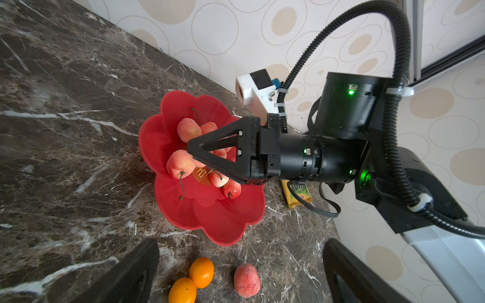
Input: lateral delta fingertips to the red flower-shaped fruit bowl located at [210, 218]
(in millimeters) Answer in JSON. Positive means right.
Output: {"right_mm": -48}
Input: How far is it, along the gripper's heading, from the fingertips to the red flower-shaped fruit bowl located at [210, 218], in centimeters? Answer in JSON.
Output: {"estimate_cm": 13.7}
